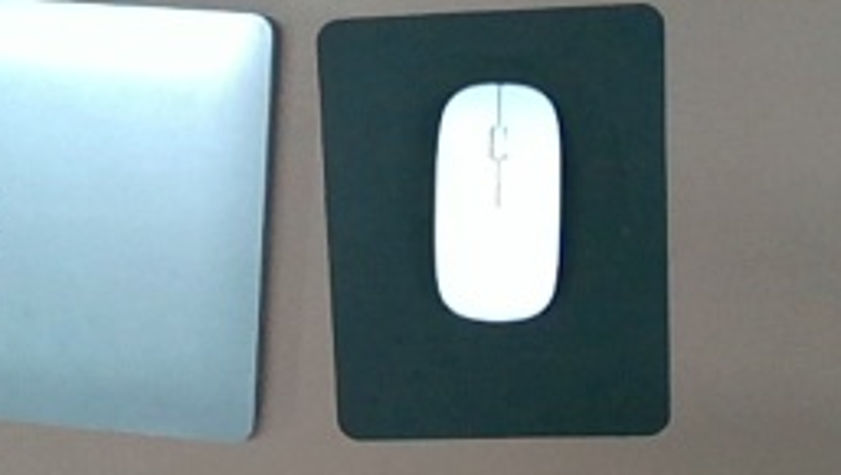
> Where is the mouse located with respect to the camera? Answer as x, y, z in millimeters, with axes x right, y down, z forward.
(51, -52, 592)
